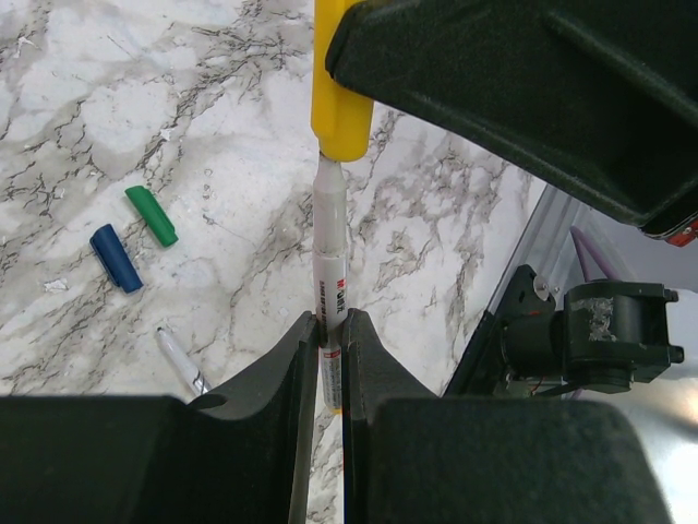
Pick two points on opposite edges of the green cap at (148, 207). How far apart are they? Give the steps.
Physical span ≈ 4.1 cm
Edges: (134, 187), (173, 242)
Span in pixels = √((173 - 134)² + (242 - 187)²) = 67 px
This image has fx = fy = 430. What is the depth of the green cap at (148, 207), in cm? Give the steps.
Depth = focal length × physical span / span in pixels = 430 × 4.1 / 67 = 26.3 cm
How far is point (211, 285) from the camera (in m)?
0.29
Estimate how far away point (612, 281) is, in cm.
34.6
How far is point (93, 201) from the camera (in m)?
0.26
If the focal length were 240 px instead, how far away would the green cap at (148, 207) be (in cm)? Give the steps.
Depth = focal length × physical span / span in pixels = 240 × 4.1 / 67 = 14.7 cm
